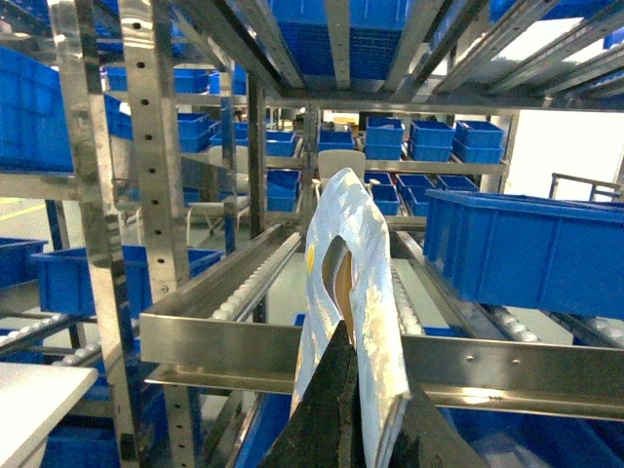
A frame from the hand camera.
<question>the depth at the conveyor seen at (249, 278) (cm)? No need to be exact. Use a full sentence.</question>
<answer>The conveyor seen at (249, 278) appears at a camera distance of 87 cm.</answer>
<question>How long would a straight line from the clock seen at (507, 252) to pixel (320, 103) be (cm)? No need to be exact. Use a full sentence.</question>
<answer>This photo doesn't show any clock.</answer>
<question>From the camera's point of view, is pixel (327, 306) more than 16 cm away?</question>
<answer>no</answer>
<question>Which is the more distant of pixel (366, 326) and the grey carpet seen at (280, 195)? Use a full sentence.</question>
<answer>I don't see any grey carpet in this image.</answer>
